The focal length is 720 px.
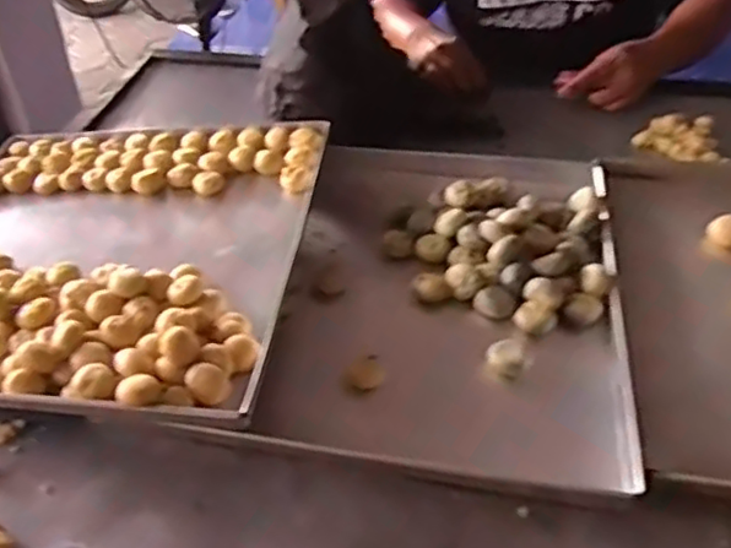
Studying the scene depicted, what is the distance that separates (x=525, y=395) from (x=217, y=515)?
326mm

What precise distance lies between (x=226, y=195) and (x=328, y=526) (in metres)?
0.46

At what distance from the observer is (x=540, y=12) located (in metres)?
1.34

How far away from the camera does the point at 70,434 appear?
676 millimetres

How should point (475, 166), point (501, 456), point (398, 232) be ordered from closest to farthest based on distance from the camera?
point (501, 456) → point (398, 232) → point (475, 166)

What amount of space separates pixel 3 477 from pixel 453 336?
48.3 cm

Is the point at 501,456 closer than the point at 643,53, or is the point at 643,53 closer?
the point at 501,456

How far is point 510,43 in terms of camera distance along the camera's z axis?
1383 millimetres

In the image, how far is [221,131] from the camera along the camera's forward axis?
1.00 m

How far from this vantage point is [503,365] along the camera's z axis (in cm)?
75.0

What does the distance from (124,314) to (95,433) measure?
0.13 metres

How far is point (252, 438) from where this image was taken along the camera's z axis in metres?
0.67

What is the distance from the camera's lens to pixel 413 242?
2.890ft

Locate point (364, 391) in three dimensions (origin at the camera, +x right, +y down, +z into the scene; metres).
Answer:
(-0.004, 0.120, 0.739)

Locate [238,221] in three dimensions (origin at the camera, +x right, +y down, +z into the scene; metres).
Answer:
(-0.160, -0.065, 0.885)

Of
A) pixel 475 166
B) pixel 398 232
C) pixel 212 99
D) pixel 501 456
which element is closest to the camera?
pixel 501 456

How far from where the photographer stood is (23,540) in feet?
1.94

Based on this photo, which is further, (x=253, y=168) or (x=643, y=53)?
(x=643, y=53)

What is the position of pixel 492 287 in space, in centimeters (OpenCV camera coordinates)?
(13.3, 1.5, 81.9)

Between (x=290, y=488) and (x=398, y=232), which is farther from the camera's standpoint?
(x=398, y=232)

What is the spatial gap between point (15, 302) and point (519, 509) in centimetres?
55.2

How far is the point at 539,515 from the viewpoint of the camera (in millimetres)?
635

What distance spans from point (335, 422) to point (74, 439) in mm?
257
